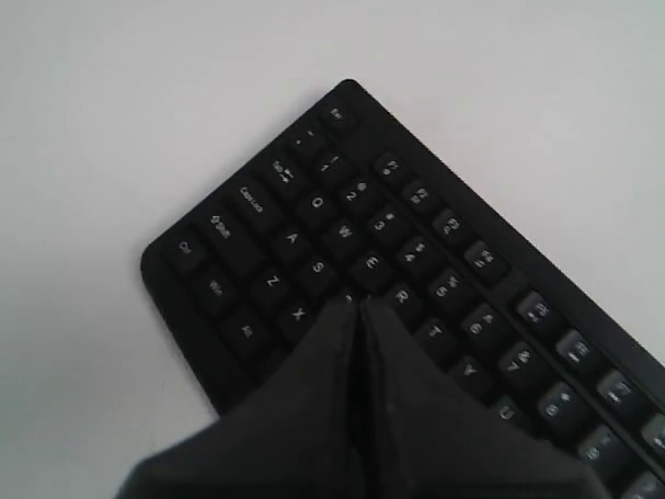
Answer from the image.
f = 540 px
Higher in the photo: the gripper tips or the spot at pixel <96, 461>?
The gripper tips.
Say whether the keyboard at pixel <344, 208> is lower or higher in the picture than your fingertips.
Higher.
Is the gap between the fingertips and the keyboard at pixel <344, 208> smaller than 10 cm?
No.
